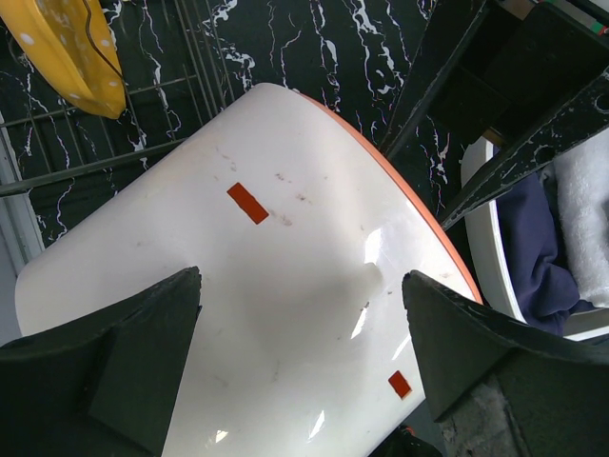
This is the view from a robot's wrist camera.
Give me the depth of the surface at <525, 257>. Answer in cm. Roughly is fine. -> 39 centimetres
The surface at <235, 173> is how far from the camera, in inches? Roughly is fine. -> 7 inches
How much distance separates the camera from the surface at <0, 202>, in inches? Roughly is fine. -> 14 inches
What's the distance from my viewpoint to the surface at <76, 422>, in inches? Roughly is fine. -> 3 inches
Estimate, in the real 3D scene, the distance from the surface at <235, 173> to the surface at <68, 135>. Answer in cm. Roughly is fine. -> 29 centimetres
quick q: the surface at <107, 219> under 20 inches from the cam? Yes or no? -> yes
